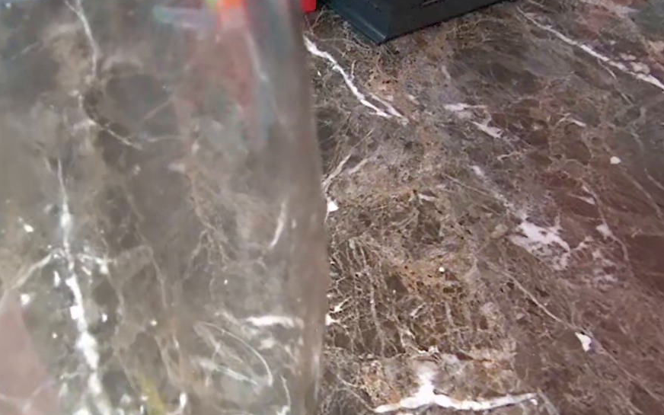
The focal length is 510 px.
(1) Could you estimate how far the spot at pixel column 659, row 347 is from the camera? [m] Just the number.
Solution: 0.264
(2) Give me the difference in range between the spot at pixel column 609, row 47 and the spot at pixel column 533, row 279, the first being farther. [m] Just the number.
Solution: 0.162
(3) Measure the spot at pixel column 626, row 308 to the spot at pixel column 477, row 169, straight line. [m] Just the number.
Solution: 0.109
